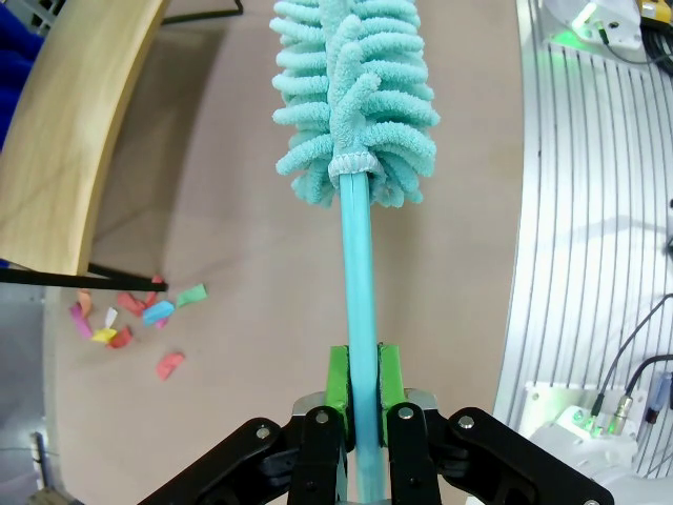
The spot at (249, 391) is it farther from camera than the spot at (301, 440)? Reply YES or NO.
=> YES.
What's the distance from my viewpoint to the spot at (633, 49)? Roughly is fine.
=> 0.50m, roughly.
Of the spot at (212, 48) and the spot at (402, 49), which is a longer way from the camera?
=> The spot at (212, 48) is further.
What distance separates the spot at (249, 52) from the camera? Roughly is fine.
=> It's 0.45m away.
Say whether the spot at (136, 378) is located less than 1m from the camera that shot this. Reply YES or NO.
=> YES.
